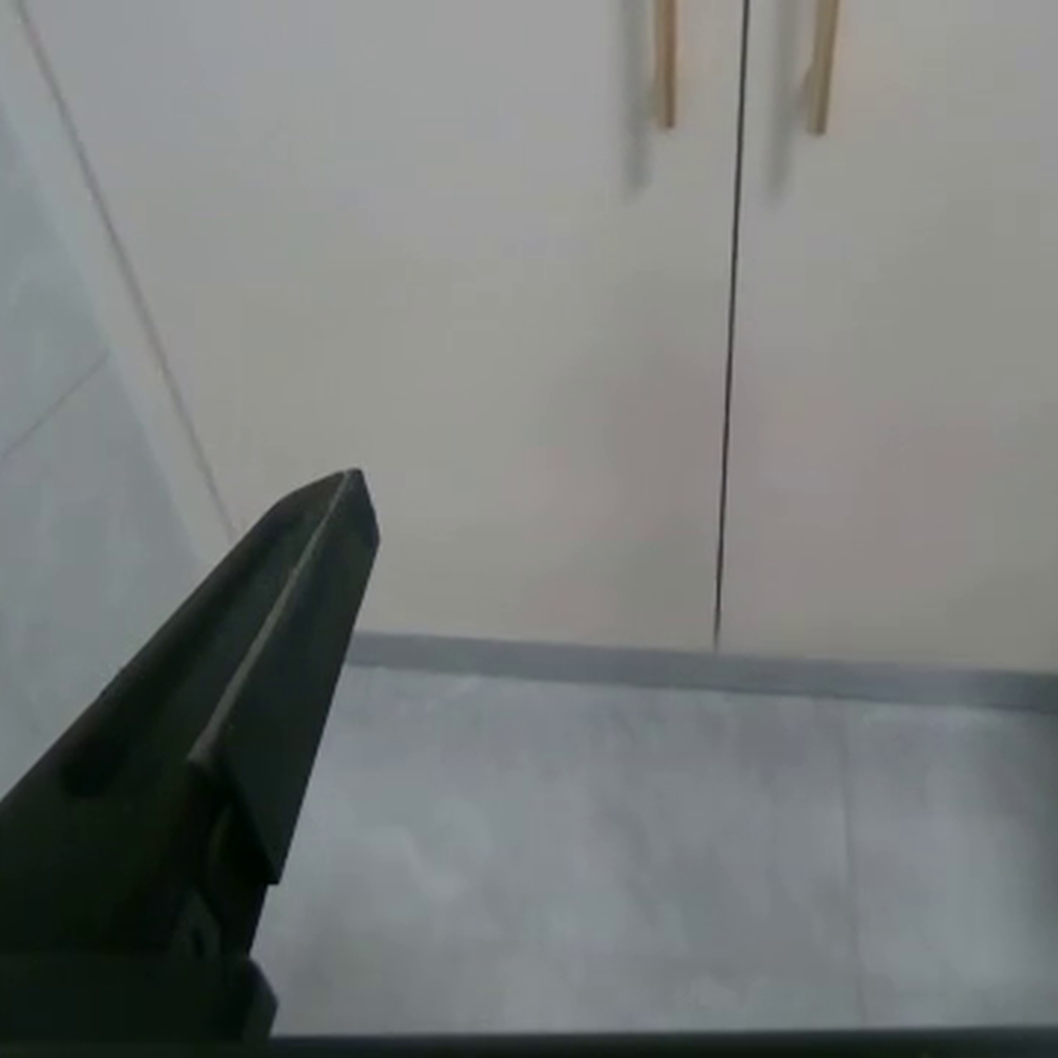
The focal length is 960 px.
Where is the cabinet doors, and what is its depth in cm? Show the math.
Position in the image: (459, 324)
Edges: (151, 324), (727, 324)
Apparent size = 727 - 151 = 576 px
Physical size ≈ 39.7 cm
Depth = focal length * physical size / apparent size = 960 * 39.7 / 576 = 66.2 cm
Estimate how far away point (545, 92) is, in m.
0.54
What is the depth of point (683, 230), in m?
0.59
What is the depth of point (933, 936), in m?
0.78
